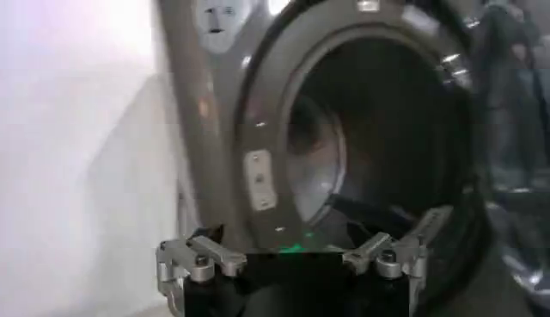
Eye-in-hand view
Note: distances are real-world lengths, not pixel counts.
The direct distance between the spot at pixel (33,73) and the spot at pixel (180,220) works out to 743 millimetres.
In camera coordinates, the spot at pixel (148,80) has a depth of 1109 millimetres.
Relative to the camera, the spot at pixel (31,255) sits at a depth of 995 millimetres.
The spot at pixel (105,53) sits 1063 millimetres from the camera.
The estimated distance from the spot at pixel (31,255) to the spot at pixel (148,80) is 751 millimetres.
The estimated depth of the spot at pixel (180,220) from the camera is 1152 millimetres.
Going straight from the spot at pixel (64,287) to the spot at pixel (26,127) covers 586 millimetres.
